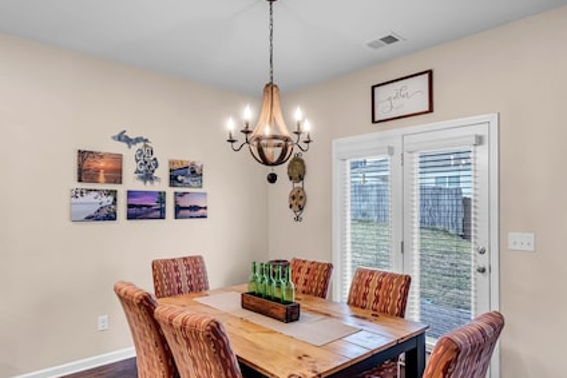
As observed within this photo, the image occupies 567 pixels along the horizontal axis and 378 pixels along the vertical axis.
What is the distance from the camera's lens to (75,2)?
2.76 m

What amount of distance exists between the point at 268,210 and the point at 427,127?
229 cm

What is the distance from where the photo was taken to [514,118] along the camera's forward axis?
109 inches

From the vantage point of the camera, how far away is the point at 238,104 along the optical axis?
4.66 m

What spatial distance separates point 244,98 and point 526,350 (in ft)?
12.2

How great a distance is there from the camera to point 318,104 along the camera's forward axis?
14.1 ft

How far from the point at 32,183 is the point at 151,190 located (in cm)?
95

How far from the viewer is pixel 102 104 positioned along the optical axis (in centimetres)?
376

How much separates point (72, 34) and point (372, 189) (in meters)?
2.76

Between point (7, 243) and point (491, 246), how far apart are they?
3.69 m

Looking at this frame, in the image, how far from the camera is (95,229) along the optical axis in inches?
145

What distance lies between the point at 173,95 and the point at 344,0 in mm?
2198

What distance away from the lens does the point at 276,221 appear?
4804 mm

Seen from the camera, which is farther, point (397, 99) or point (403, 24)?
point (397, 99)

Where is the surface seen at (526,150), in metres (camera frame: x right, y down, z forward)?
(1.71, -0.27, 2.69)

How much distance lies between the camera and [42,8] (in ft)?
9.39

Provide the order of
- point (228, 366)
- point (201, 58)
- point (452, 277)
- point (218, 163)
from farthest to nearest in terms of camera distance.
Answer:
1. point (218, 163)
2. point (201, 58)
3. point (452, 277)
4. point (228, 366)

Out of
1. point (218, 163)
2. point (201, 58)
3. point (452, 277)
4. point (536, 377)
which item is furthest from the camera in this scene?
point (218, 163)

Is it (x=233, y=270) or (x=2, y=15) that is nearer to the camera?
(x=2, y=15)

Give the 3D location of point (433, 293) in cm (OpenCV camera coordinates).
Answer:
(127, 88, 322)

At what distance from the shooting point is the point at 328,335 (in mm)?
2036

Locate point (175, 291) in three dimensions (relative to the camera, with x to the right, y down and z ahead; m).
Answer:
(-0.88, 0.85, 3.36)

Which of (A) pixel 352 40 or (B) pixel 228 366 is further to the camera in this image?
(A) pixel 352 40
